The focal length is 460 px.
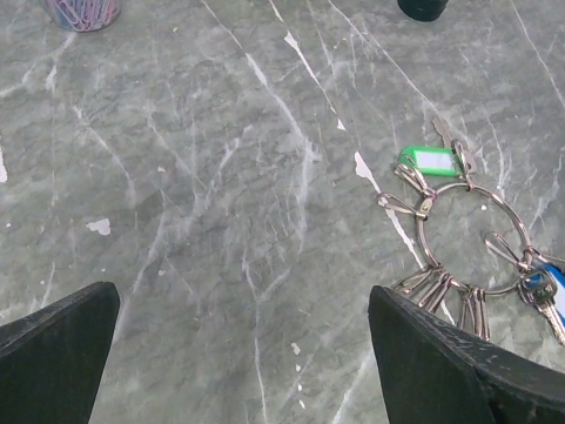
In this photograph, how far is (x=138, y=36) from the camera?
339 mm

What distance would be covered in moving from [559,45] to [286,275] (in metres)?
0.345

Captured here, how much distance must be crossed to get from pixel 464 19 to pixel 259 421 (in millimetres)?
376

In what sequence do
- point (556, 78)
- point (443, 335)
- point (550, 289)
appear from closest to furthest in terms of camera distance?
point (443, 335), point (550, 289), point (556, 78)

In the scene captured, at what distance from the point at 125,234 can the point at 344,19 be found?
0.836 feet

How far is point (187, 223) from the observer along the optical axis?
11.07 inches

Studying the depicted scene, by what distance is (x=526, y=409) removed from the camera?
0.201 ft

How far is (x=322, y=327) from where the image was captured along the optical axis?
0.884 ft

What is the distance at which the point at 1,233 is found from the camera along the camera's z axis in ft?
0.836

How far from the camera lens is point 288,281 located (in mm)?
278

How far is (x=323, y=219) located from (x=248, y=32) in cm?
16.4

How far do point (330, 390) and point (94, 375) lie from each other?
16.1 cm

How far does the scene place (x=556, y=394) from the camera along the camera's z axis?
0.215 feet

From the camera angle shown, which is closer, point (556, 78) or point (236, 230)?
point (236, 230)

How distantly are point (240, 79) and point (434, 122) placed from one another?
0.492 ft

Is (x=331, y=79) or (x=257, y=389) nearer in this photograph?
(x=257, y=389)

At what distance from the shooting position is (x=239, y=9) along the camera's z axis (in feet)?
1.217

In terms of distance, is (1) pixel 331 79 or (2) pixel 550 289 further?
(1) pixel 331 79

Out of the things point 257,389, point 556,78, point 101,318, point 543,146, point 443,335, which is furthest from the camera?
point 556,78

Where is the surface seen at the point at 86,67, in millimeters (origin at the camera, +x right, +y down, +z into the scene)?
(-136, -100, 317)

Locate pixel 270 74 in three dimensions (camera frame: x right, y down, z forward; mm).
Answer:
(-9, -101, 348)

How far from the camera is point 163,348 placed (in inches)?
9.66

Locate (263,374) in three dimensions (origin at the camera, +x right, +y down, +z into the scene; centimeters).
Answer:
(-1.1, 9.0, 25.0)
